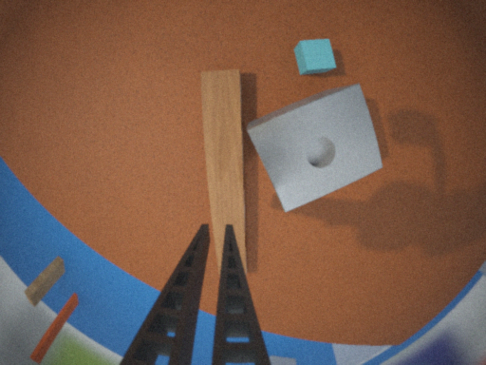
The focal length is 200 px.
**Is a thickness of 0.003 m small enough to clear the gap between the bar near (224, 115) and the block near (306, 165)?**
Yes

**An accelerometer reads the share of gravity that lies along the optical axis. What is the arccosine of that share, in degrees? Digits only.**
21

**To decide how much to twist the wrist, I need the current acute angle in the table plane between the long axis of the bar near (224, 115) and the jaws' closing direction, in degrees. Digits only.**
88

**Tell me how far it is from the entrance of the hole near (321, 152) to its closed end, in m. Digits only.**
0.009

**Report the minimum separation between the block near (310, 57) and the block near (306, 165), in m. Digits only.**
0.013

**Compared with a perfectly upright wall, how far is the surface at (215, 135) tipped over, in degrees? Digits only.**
90

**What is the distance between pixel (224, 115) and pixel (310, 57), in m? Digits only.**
0.066

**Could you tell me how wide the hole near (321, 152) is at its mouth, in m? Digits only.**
0.015

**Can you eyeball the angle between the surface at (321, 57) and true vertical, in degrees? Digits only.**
90

